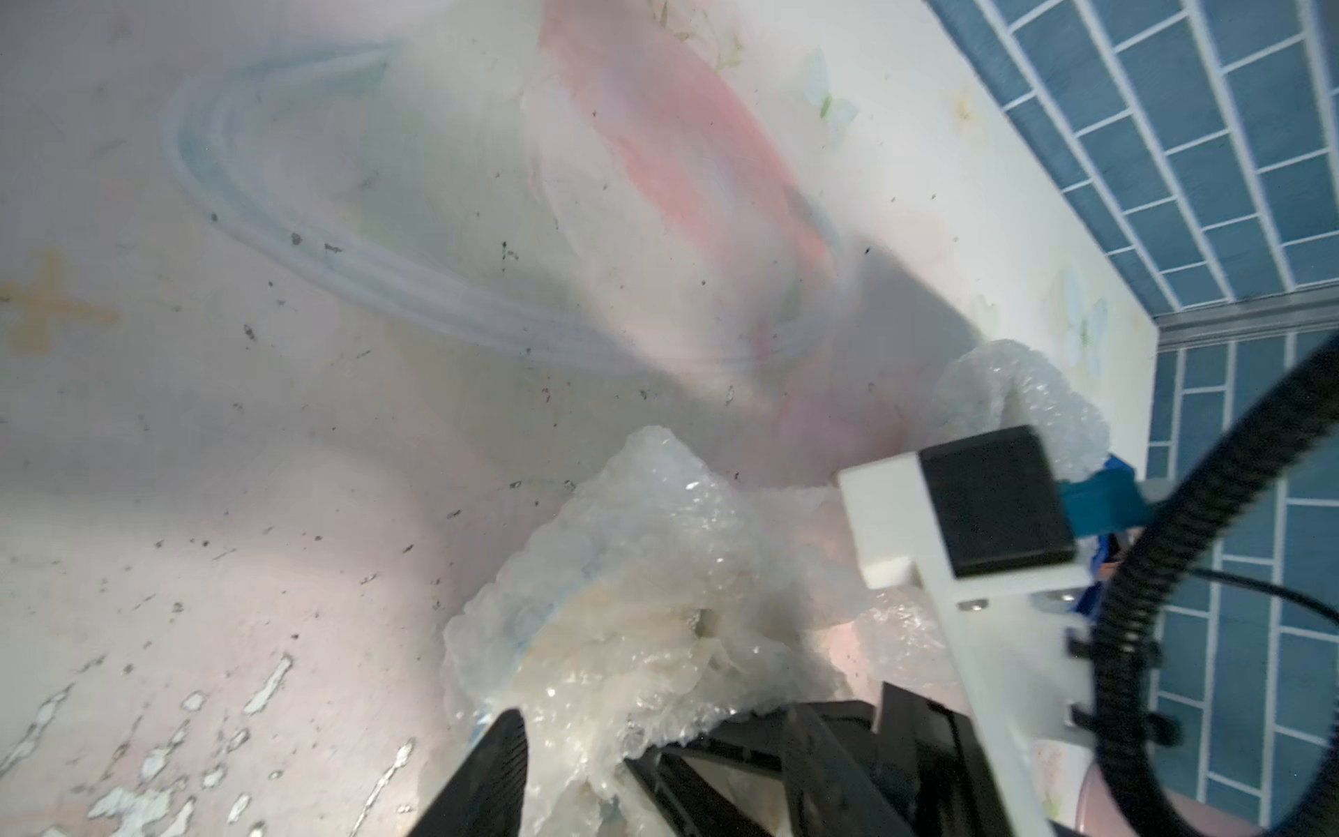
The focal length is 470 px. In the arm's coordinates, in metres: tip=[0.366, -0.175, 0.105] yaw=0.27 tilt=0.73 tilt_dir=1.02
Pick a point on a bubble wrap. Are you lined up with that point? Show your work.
Bubble wrap: at (1001, 388)
Spot straight below the gripper: (519, 589)
Gap right in the picture ~ 0.206 m
Gap up in the picture ~ 0.075 m
Picture right, in the arm's axes = (cos(yaw), sin(yaw)) = (cos(0.27), sin(0.27)) = (0.964, 0.267)
Picture up, in the arm's axes = (-sin(yaw), cos(yaw)) = (-0.267, 0.964)
Move = gap right * picture right + gap up * picture up = 0.206 * (0.964, 0.267) + 0.075 * (-0.267, 0.964) = (0.179, 0.127) m
Target = tip + move = (0.366, -0.175) + (0.179, 0.127) = (0.545, -0.048) m
Length of the move = sqrt(0.179**2 + 0.127**2) = 0.219 m
Lined up (within 0.02 m)? 0.219 >= 0.02, so no
